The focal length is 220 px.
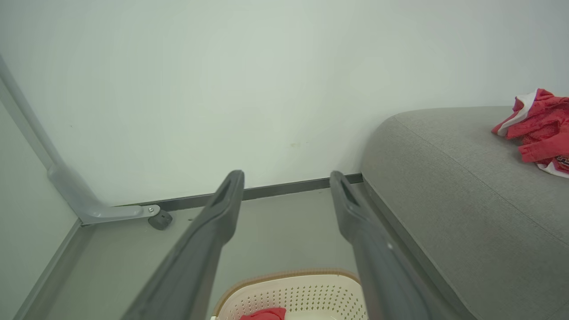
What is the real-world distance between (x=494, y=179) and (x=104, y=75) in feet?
2.77

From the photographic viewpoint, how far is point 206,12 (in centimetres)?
44.5

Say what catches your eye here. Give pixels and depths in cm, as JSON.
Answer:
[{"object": "basket", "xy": [302, 293], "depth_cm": 46.7}, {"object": "seat", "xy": [466, 196], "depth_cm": 42.6}]

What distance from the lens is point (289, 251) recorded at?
0.62 meters

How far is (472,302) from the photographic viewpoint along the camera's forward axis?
16.32 inches

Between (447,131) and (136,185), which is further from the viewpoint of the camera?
(136,185)

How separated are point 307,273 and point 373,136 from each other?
46.9 cm

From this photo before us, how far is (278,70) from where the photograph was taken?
0.55 meters

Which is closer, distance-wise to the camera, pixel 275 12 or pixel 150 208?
pixel 275 12

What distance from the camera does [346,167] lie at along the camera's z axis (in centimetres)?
81.6

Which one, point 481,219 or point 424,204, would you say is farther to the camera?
point 424,204

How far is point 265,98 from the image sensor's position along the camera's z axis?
58.5cm

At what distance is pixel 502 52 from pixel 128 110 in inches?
44.26

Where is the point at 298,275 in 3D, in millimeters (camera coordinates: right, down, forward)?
(27, 214, 433)

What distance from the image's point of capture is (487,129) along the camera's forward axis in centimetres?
52.1

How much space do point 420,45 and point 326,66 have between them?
0.931 ft

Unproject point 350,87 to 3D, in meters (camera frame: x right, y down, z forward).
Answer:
(0.190, -0.236, 0.626)

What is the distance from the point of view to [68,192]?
540 millimetres
